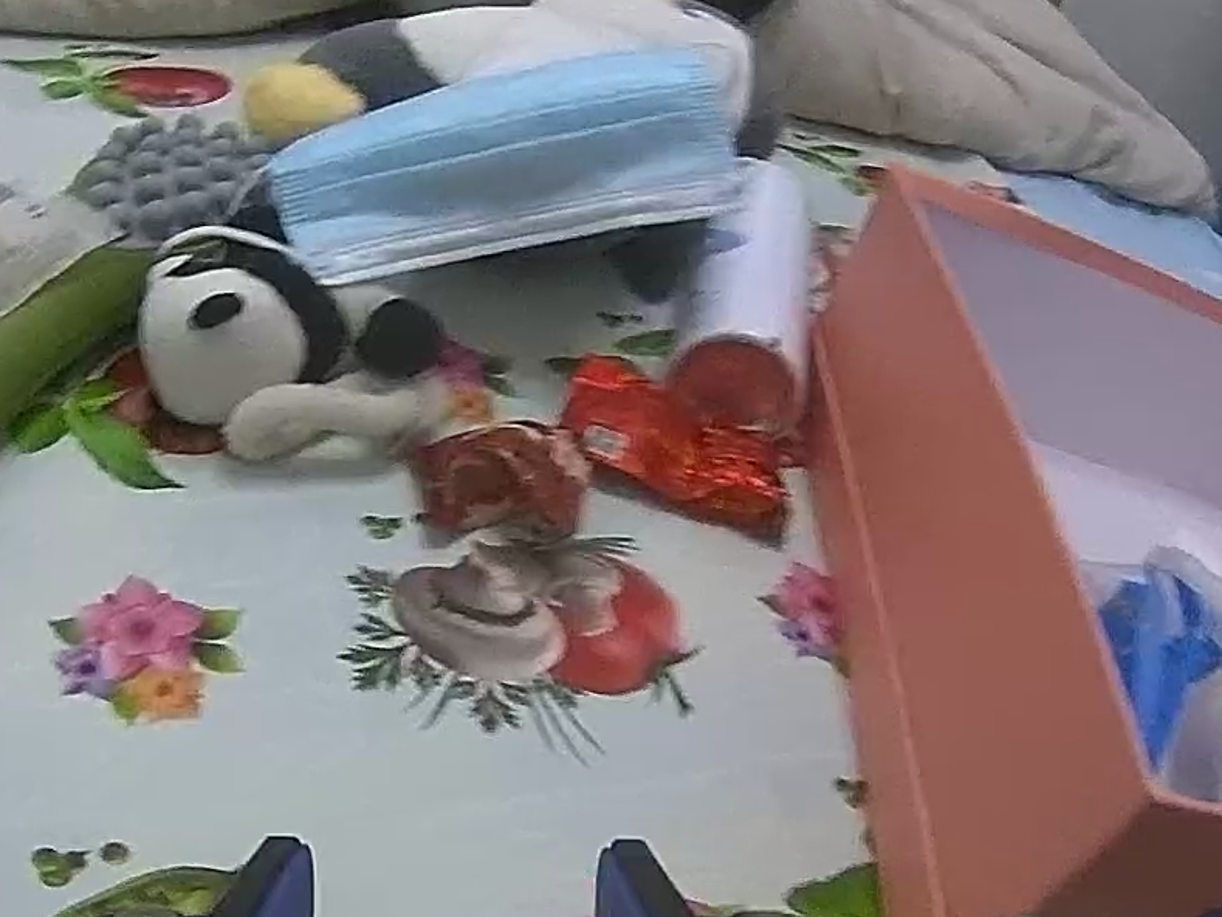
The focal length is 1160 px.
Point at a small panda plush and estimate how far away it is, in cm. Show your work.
Location: (248, 341)
Opposite edges: (144, 295), (423, 423)
Apparent size = √((423 - 144)² + (423 - 295)²) = 307 px
True size ≈ 11.1 cm
Depth = focal length · true size / apparent size = 1160 · 11.1 / 307 = 41.9 cm
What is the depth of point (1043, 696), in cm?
28.3
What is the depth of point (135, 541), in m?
0.376
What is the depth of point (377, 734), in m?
0.347
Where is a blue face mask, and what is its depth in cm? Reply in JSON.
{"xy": [618, 138], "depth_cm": 42.1}
